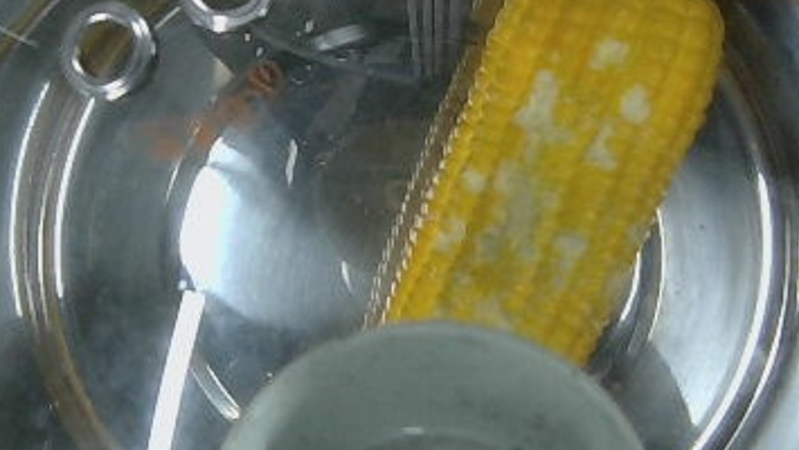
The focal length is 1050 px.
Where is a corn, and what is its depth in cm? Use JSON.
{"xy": [595, 75], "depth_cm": 21.6}
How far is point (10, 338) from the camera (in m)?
0.250
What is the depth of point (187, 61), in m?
0.264
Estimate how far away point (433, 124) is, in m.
0.292
